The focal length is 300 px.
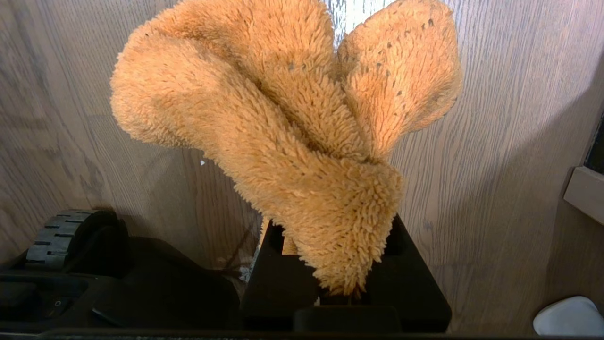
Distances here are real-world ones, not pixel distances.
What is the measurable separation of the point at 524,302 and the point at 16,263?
0.86m

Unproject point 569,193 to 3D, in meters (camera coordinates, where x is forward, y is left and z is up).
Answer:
(0.485, -0.443, -0.039)

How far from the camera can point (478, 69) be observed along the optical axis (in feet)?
1.38

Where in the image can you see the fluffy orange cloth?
(283,132)

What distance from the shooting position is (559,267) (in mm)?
566

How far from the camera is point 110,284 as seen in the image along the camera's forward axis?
34.5 cm

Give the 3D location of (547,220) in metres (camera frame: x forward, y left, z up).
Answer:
(0.524, -0.439, -0.090)

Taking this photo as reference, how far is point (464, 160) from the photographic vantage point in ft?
1.55

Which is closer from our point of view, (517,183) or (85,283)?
(85,283)

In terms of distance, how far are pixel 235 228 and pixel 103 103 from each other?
273mm

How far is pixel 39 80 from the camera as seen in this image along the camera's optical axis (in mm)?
420

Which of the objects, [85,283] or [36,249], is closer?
[85,283]

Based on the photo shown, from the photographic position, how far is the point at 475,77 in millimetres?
423

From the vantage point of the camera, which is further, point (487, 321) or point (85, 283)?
point (487, 321)

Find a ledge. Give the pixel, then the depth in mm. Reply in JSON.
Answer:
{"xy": [585, 189], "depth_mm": 455}

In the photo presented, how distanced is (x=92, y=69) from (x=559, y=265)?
0.86 meters

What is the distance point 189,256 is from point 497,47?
0.58m

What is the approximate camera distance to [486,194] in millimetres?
501

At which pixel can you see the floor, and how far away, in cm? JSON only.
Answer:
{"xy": [495, 141], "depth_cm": 46.4}

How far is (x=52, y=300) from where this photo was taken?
33.2 cm
